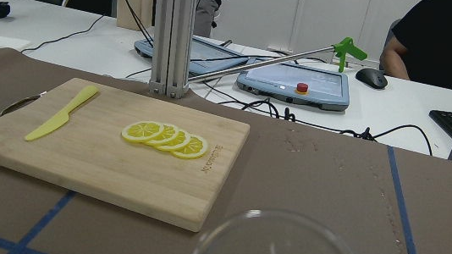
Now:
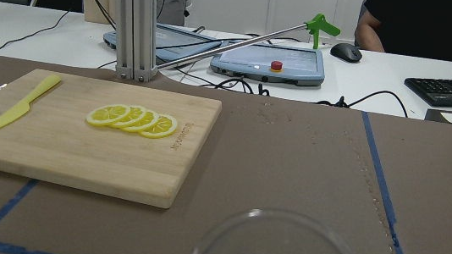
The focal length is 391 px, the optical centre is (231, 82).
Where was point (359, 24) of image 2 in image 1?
[385, 49]
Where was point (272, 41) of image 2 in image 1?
[298, 61]
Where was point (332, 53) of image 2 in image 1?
[357, 78]
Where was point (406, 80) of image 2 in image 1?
[431, 112]
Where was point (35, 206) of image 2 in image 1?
[73, 218]
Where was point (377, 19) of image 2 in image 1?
[404, 46]
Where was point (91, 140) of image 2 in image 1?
[126, 157]
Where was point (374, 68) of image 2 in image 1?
[399, 96]
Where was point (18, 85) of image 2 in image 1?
[58, 94]
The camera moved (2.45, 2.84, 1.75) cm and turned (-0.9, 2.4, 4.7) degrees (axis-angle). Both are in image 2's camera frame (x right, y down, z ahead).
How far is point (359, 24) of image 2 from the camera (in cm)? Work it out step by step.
Match in image 1: (385, 49)
Lens distortion: small
Corrected for the turn = (385, 49) rotated by (0.9, -2.4, -4.7) degrees = (363, 32)
Parallax in y = 32 − 24 = 8 px, too small to triangulate
Estimated depth ≈ 165.8 cm
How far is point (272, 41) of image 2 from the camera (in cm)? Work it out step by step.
Match in image 1: (298, 61)
Lens distortion: small
Corrected for the turn = (298, 61) rotated by (0.9, -2.4, -4.7) degrees = (279, 50)
Parallax in y = 50 − 41 = 9 px, too small to triangulate
Estimated depth ≈ 124.9 cm
